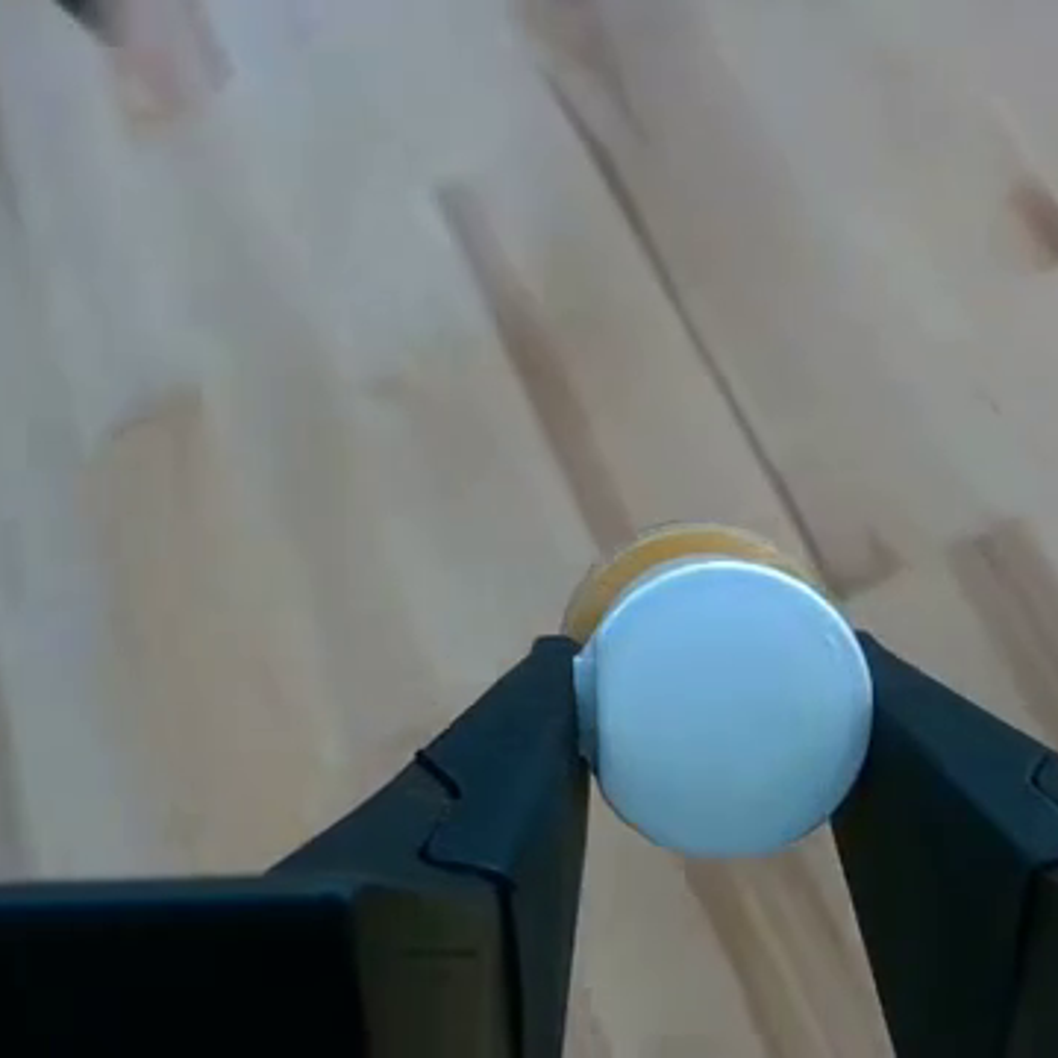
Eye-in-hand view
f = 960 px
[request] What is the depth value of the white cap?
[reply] about 8.5 cm
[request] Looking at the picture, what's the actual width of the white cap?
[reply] about 2.6 cm
